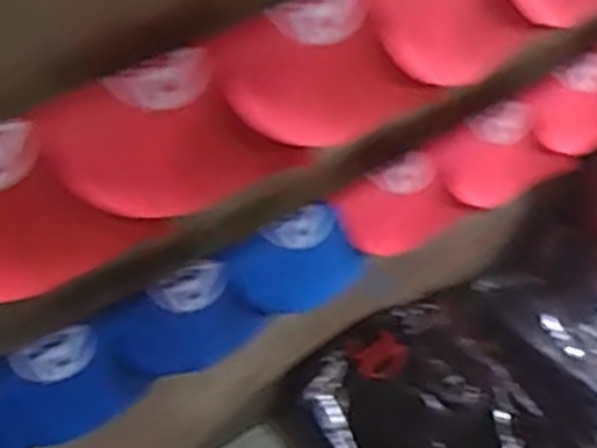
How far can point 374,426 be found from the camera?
4.959 ft

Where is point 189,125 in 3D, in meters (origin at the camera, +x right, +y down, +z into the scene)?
(-0.091, -0.082, 0.728)

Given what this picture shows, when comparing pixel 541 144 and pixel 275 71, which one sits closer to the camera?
pixel 275 71

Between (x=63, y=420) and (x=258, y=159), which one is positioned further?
(x=63, y=420)

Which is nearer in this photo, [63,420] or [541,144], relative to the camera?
[63,420]

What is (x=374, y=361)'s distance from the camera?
1.564 m

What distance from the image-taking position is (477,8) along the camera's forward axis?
841mm

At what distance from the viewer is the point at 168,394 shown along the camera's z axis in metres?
1.425

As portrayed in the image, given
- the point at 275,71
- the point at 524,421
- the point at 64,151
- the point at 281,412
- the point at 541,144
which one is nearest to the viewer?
the point at 64,151

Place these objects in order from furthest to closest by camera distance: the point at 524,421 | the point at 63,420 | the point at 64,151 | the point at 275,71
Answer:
the point at 524,421 > the point at 63,420 > the point at 275,71 > the point at 64,151

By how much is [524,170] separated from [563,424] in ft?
1.664

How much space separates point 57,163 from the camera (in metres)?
0.688

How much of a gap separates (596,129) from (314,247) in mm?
489

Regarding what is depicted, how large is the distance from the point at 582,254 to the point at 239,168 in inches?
44.93

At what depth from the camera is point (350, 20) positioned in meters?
0.772

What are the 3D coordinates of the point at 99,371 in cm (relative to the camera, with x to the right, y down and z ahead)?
(-21.7, 16.2, 93.6)

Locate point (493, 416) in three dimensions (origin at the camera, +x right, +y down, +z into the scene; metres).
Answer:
(0.343, 0.338, 1.480)

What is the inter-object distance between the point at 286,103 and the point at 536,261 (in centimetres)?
111.5

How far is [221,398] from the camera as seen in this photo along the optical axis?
149.3cm

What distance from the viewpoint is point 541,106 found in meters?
1.176

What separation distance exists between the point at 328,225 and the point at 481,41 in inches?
11.65

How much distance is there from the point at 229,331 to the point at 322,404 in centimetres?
54.4

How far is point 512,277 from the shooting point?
174.8 centimetres
